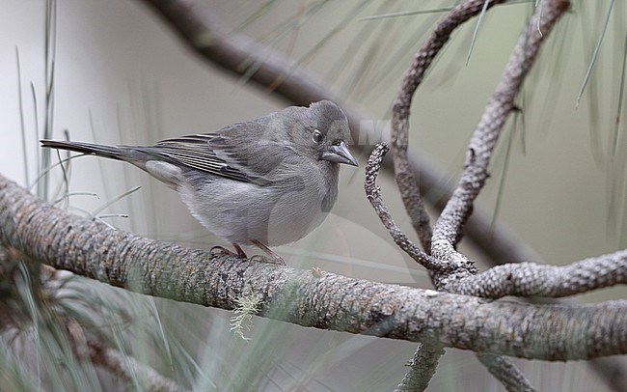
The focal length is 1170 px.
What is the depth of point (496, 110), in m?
0.488
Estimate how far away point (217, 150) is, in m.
0.611
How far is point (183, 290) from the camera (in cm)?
45.6
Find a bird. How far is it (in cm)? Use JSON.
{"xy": [249, 173], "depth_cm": 59.6}
